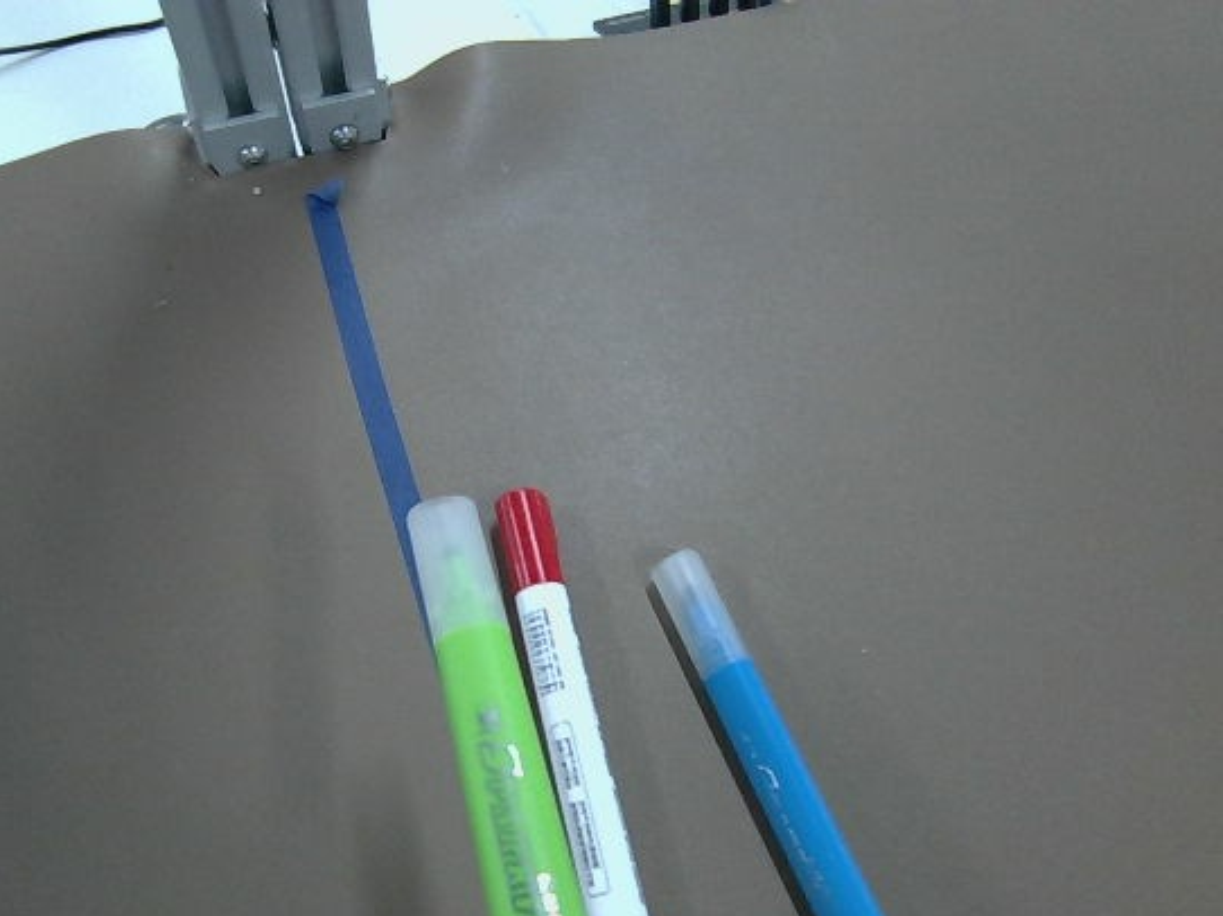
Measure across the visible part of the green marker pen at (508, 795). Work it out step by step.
Actual span ≈ 1.6 cm
Edges: (467, 806), (550, 784)
Apparent span = sqrt((550 - 467)^2 + (806 - 784)^2) = 86 px
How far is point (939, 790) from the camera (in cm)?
28.6
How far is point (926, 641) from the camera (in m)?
0.304
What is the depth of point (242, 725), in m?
0.294
